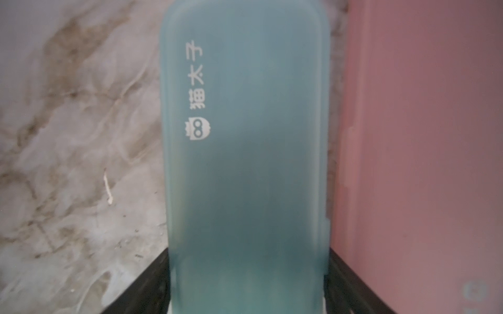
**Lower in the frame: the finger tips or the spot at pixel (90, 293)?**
the spot at pixel (90, 293)

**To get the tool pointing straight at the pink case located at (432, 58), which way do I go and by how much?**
right 91 mm, then up 90 mm

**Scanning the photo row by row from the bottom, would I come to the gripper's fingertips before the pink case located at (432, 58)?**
yes

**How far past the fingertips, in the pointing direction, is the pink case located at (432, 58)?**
about 37 mm

